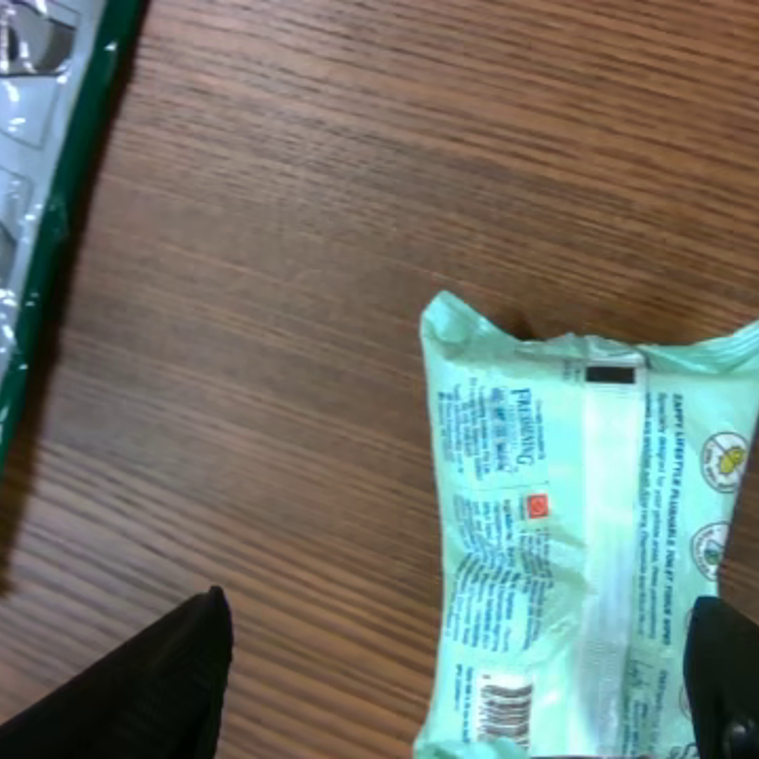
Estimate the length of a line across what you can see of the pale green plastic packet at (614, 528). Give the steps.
Real size: about 6.4 cm
Edges: (442, 526), (725, 530)
Apparent size = sqrt((725 - 442)^2 + (530 - 526)^2) = 283 px
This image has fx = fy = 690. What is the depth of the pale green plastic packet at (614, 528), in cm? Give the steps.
Depth = focal length * real size / apparent size = 690 * 6.4 / 283 = 15.6 cm
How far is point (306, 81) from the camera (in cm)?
18.3
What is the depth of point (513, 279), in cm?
18.1
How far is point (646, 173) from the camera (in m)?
0.169
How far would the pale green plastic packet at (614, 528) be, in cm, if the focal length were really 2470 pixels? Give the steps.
Depth = focal length * real size / apparent size = 2470 * 6.4 / 283 = 55.9 cm
